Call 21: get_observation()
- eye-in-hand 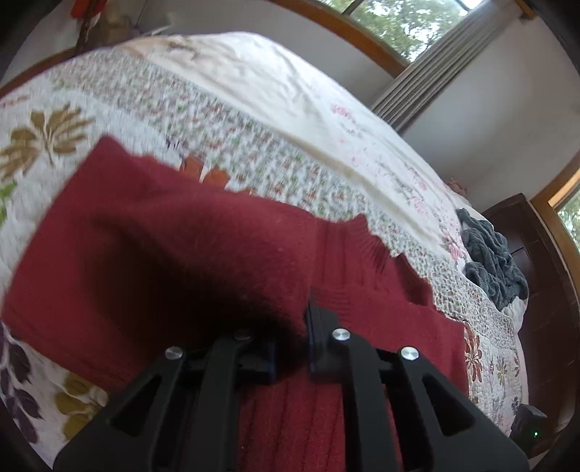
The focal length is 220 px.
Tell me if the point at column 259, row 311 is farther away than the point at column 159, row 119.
No.
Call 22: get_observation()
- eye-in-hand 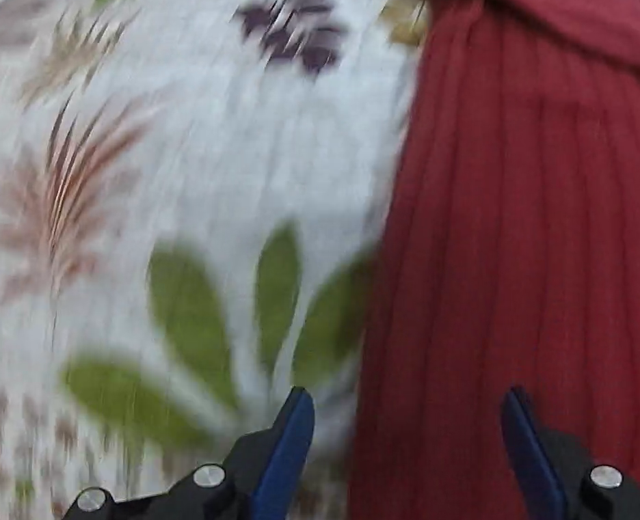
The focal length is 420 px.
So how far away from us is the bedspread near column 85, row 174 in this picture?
Approx. 0.158 m.
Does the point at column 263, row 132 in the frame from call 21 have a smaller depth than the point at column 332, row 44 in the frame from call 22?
No.
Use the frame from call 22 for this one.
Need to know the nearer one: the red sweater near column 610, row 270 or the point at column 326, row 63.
The red sweater near column 610, row 270.
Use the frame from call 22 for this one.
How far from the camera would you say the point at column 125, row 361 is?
Approx. 0.131 m.
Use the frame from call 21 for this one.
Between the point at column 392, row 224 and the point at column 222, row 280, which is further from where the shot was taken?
The point at column 392, row 224.
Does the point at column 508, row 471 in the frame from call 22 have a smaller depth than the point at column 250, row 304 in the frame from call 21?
No.
